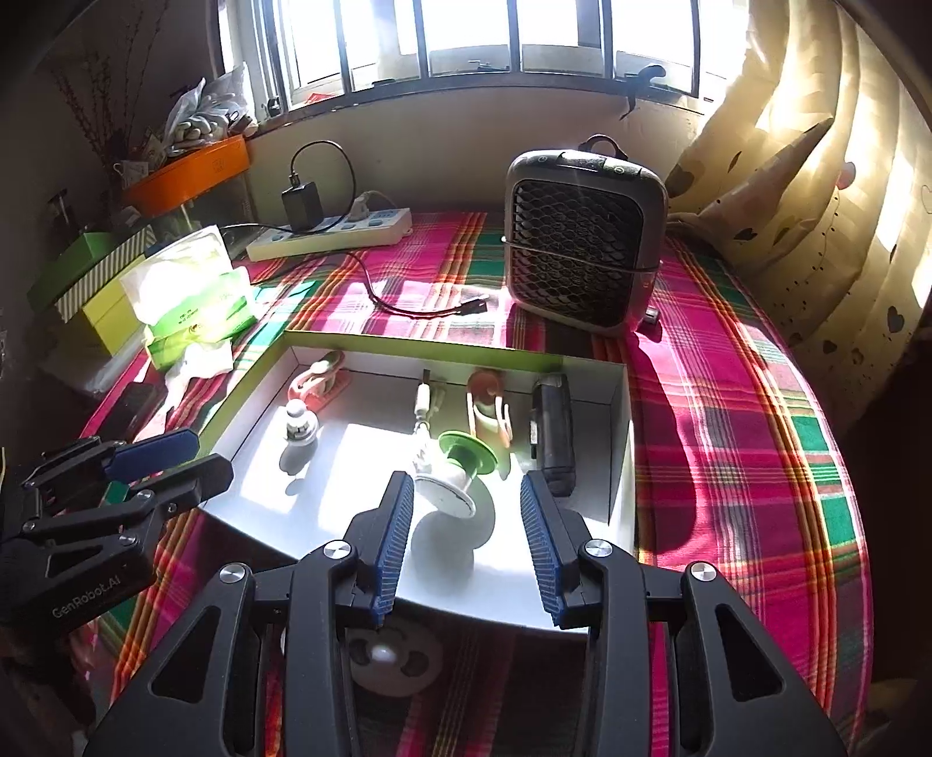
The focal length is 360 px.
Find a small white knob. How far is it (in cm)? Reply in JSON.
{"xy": [300, 423], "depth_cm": 20.6}
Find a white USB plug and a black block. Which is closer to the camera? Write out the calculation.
White USB plug: at (424, 401), depth: about 21.3 cm
Black block: at (550, 427), depth: about 18.0 cm
Depths: 18.0 < 21.3
Closer to the camera: black block
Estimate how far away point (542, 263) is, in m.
0.246
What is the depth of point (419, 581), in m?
0.154
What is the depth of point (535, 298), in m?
0.266
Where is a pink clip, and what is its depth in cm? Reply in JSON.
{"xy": [320, 382], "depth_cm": 22.6}
